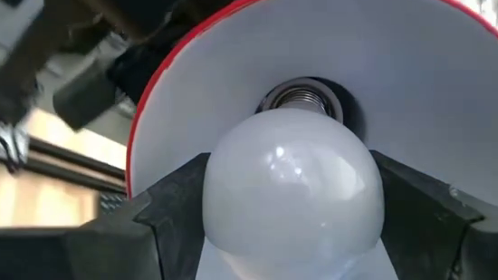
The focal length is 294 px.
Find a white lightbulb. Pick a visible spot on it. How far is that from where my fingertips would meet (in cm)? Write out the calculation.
Where the fingertips would meet: pixel (287, 166), depth: about 10.9 cm
White lightbulb: pixel (286, 191), depth: about 7.8 cm
Ahead = object depth - fingertip depth = 7.8 - 10.9 = -3.1 cm
Right of the fingertips: about -0.3 cm
Down from the fingertips: about 0.1 cm
Distance = sqrt(ahead^2 + right^2 + down^2) = sqrt((-3.1)^2 + (-0.3)^2 + 0.1^2) = 3.1 cm
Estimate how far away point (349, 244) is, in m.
0.078
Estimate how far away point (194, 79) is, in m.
0.109
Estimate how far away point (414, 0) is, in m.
0.092
